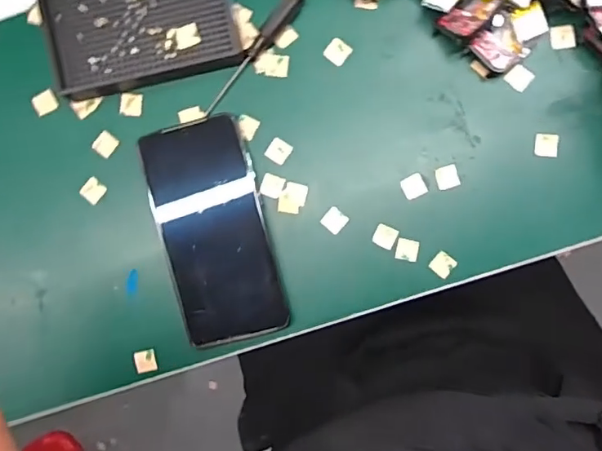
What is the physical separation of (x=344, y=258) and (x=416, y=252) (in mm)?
54

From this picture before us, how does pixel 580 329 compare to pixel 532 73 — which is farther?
pixel 580 329

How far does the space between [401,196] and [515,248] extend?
0.093m

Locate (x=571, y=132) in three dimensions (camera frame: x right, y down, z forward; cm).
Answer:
(19.6, -6.7, 37.1)

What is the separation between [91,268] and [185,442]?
2.746 feet

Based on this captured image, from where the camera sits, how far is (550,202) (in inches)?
14.81

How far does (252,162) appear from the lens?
387mm

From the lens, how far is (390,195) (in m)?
0.384

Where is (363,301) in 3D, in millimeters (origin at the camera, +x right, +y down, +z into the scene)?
(47, 57, 385)

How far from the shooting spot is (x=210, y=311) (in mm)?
382

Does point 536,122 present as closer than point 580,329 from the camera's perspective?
Yes

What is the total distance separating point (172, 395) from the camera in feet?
3.659

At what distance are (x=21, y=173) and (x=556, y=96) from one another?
16.02 inches

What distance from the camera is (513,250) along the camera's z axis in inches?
14.94

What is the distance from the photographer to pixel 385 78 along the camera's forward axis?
381mm

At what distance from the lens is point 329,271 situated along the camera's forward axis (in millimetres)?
387

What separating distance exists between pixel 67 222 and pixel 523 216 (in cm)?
34.6

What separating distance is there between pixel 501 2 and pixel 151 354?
1.185 ft

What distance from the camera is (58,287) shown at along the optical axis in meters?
0.401

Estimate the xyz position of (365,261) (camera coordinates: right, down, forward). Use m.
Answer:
(0.048, 0.027, 0.385)

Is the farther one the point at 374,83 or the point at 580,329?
the point at 580,329
